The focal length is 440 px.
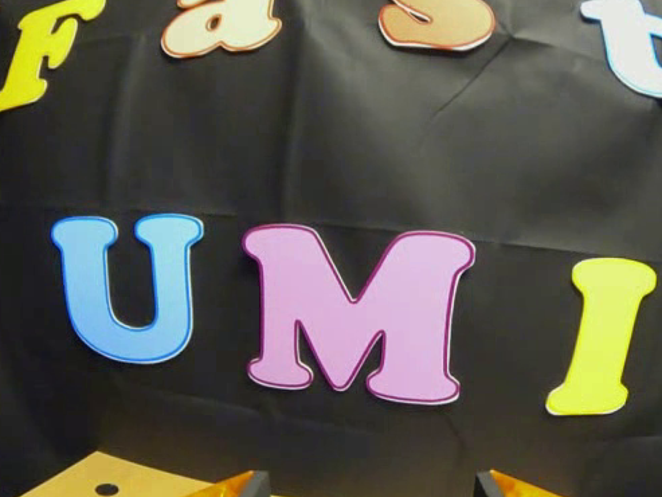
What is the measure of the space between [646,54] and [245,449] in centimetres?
114.0

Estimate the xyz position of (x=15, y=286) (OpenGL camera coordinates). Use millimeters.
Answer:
(-677, -71, -736)

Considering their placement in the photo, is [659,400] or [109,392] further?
[109,392]

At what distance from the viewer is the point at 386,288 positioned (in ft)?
2.07

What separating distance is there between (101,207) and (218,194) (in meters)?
0.24

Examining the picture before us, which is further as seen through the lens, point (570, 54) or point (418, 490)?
point (418, 490)

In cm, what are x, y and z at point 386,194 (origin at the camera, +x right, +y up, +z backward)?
(8.0, 9.2, -62.8)

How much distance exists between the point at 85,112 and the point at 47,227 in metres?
0.26

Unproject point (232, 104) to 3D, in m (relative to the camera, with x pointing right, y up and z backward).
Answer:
(-0.163, 0.270, -0.662)

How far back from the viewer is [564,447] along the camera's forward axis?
2.012 ft

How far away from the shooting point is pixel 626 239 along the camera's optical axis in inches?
22.69

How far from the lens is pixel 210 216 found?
68.1 cm

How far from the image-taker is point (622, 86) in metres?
0.56

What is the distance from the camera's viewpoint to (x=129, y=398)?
75.6 centimetres

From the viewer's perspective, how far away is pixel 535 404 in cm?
61.4

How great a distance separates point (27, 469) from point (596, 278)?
134.1 cm

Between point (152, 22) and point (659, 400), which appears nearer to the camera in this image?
point (659, 400)

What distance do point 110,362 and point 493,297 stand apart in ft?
2.34

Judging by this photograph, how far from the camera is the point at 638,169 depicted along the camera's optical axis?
1.861ft

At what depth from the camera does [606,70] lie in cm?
56.7

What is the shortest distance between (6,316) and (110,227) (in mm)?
398
